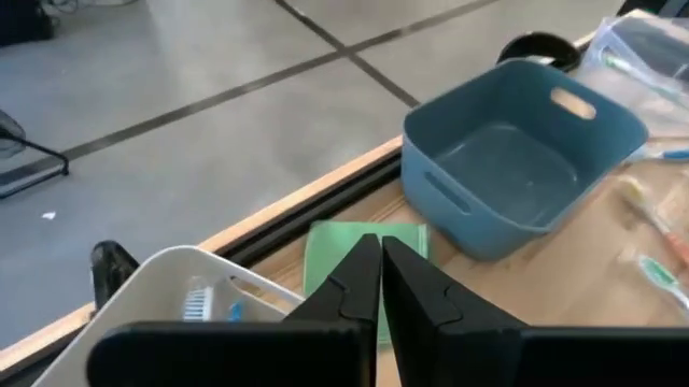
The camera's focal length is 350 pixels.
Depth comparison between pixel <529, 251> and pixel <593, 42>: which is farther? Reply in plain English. Pixel <593, 42>, by depth.
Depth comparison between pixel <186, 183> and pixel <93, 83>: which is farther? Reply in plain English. Pixel <93, 83>, by depth.
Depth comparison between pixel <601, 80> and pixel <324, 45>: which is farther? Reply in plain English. Pixel <324, 45>, by depth.
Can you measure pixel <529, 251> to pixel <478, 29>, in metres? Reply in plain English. They're about 2.42 m apart.
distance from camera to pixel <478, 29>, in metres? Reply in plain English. Roughly 2.31 m from the viewpoint.
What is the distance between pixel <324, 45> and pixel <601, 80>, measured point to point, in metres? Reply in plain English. About 1.86 m, straight-line.
